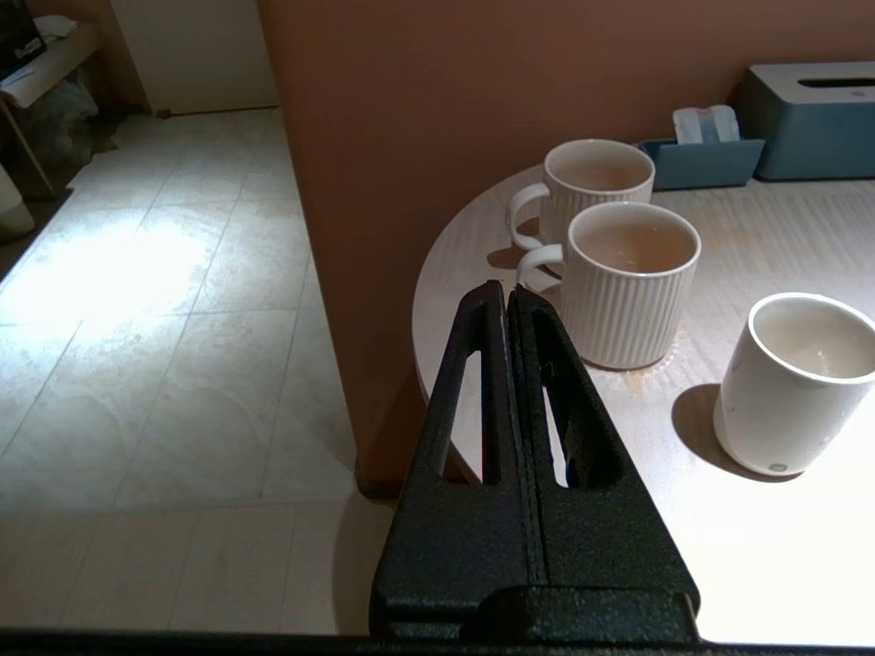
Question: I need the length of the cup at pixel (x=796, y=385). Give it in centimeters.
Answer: It measures roughly 11.8cm.

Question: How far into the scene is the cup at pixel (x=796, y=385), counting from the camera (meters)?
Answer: Estimated at 0.327m.

